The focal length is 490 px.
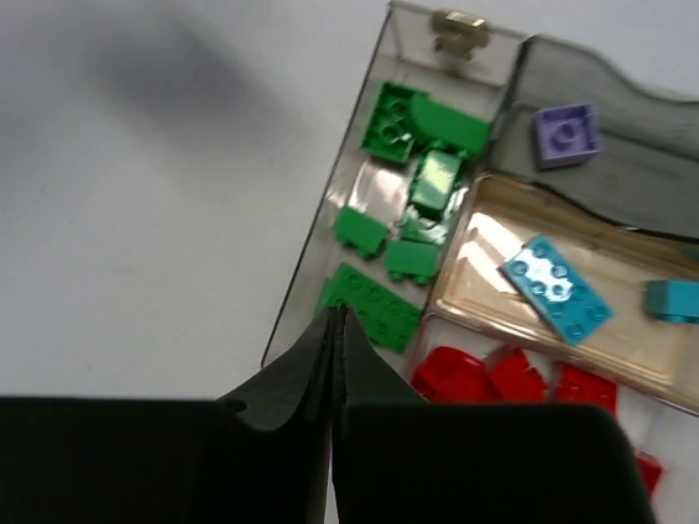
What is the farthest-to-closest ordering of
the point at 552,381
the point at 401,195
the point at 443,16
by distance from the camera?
the point at 401,195 → the point at 552,381 → the point at 443,16

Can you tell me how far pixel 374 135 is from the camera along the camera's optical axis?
12.42 inches

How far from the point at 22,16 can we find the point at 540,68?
1.315 ft

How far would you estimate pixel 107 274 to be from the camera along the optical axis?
366mm

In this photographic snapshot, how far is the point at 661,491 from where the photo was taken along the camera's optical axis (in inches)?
10.41

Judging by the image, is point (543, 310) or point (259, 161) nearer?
point (543, 310)

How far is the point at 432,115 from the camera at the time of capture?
0.892ft

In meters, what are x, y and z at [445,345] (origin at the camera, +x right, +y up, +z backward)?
(0.063, -0.055, -0.315)

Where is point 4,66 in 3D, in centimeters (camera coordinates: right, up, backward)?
(-27.9, 15.9, -39.4)

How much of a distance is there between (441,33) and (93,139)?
10.63 inches

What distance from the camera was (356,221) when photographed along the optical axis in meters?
0.30

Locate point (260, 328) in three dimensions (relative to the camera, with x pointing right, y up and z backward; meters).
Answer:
(-0.062, -0.046, -0.341)

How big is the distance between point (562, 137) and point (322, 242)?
165mm

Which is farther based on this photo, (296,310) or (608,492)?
(296,310)

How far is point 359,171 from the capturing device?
0.33 metres

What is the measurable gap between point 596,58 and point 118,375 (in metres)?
0.37

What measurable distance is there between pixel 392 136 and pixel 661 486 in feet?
0.85

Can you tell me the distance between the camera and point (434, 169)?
0.916 feet

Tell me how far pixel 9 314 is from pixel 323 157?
10.89 inches

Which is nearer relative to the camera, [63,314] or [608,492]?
[608,492]

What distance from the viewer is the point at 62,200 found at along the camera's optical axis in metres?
0.38

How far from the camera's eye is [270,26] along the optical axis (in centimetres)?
35.3

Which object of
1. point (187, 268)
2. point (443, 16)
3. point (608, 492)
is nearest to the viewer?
point (608, 492)
